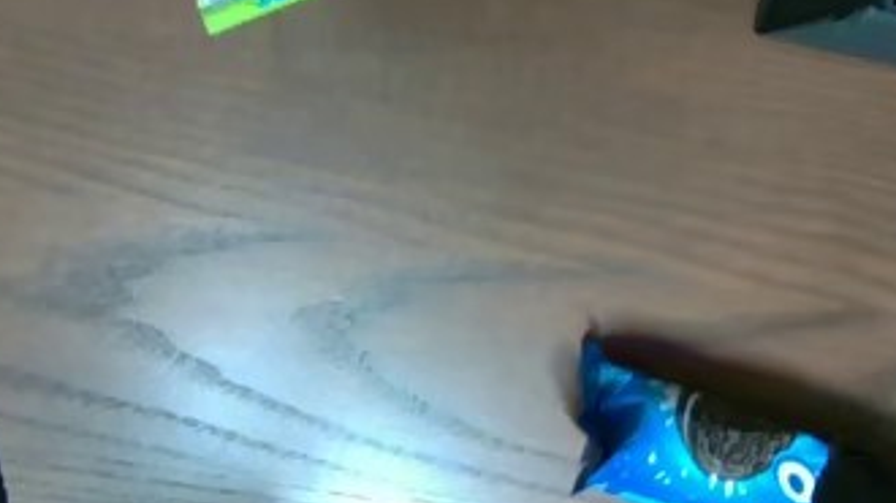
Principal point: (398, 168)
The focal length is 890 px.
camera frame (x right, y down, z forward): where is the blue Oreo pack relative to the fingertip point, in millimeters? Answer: (98, 66, 204)
